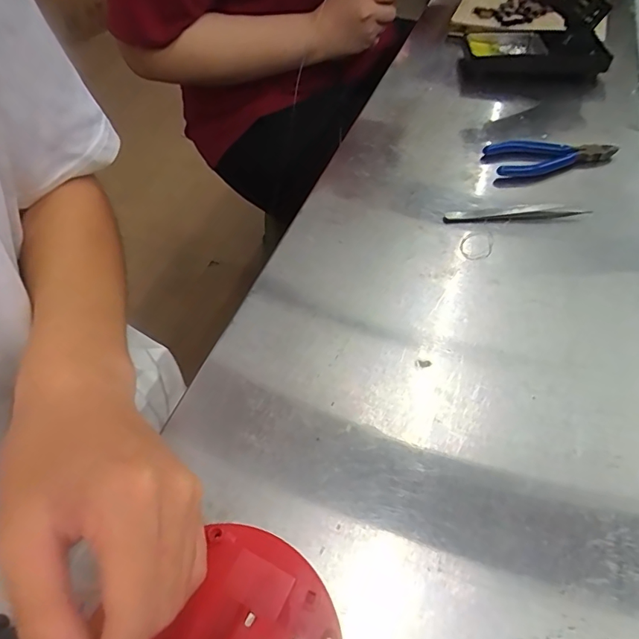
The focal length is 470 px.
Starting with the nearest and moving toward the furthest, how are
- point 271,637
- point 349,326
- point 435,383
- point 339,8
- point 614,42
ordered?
point 271,637 < point 435,383 < point 349,326 < point 614,42 < point 339,8

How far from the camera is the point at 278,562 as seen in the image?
0.244 meters

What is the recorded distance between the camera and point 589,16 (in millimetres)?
542

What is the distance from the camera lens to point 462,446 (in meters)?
0.288

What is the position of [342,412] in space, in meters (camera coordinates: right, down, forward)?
(0.015, 0.061, 0.308)

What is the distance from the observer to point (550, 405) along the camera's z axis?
304mm

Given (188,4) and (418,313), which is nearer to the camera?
(418,313)

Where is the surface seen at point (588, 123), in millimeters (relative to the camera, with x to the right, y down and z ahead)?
(301, -219, 525)

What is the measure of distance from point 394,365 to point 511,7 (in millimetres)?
588

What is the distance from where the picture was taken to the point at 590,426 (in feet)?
0.966

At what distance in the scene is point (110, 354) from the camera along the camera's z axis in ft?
0.826

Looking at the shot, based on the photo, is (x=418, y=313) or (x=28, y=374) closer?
(x=28, y=374)

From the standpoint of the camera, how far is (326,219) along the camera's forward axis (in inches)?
16.52

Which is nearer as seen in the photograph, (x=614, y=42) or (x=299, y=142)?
(x=614, y=42)

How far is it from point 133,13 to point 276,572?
0.644 m

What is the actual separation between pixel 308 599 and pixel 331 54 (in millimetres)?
684

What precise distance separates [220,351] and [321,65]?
527 millimetres

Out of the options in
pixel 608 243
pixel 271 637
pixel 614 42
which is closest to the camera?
pixel 271 637

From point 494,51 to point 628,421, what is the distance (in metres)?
0.506

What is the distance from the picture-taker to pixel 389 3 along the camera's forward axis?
63.6 cm

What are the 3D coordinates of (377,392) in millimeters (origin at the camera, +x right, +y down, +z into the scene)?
(39, 49, 312)

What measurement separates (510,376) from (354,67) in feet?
1.876

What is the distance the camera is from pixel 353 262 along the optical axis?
387 millimetres
